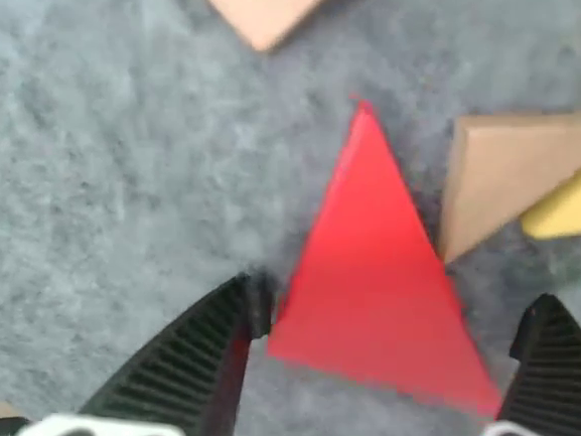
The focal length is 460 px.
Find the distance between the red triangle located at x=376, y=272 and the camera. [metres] 0.115
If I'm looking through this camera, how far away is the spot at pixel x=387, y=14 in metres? 0.093
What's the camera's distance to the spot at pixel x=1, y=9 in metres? 0.095
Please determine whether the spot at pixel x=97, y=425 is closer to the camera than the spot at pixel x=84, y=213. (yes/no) Yes
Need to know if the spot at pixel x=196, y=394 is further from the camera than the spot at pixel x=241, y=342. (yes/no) No
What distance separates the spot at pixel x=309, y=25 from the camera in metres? 0.093
